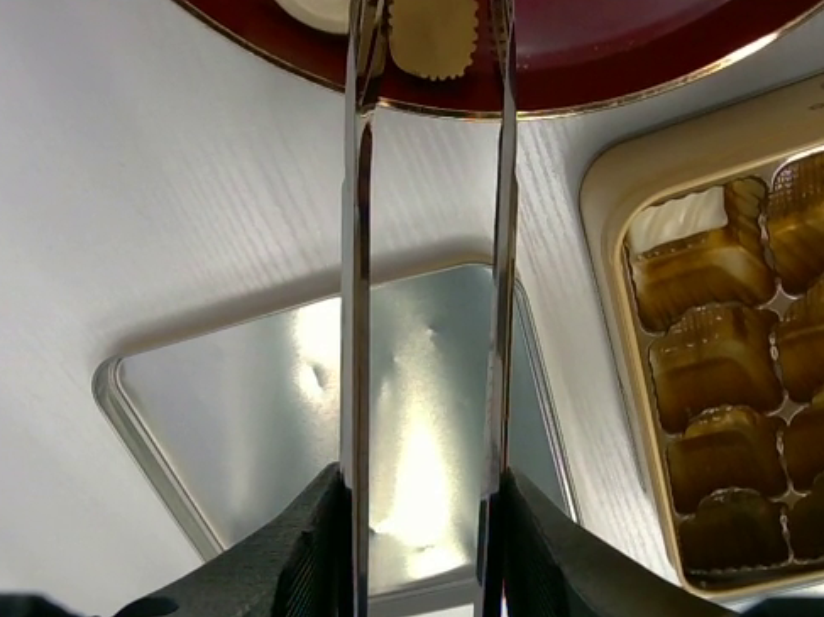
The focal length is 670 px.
<question>To push the red plate at (594, 46) aside, should the gripper travel along the right or left part of the frame? Answer in JSON.</question>
<answer>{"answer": "right"}</answer>
<question>If the robot shifts sideways to the camera's left, does it go toward or away from the gold tin at (782, 240)? Answer in JSON.</question>
<answer>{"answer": "away from"}</answer>
